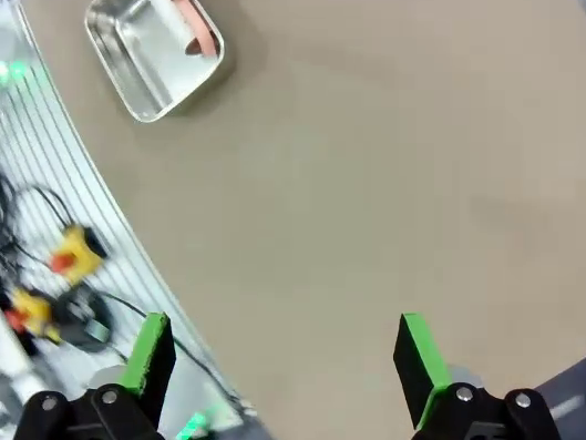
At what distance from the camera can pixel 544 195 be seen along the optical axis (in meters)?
0.364

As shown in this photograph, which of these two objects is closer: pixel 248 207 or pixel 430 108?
pixel 430 108

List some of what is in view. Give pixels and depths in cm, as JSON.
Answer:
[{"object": "metal pan", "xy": [154, 38], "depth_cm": 43.2}]

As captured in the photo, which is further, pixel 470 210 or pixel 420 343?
pixel 470 210

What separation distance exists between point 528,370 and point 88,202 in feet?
2.432

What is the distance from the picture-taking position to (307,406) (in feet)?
1.561

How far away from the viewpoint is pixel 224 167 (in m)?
0.440

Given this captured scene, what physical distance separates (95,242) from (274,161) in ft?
1.436

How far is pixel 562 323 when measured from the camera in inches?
15.06

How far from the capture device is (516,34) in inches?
13.33

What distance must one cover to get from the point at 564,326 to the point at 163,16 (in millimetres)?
571

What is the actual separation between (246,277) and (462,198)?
253mm

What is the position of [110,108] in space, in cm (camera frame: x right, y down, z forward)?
(-23.2, -14.2, 46.2)

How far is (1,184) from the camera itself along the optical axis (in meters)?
0.720

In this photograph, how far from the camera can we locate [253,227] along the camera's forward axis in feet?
1.458

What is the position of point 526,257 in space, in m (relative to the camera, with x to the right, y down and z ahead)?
(0.250, 0.040, 0.380)

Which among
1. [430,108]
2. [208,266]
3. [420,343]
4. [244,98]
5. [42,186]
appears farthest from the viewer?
[42,186]

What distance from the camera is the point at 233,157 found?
0.435m
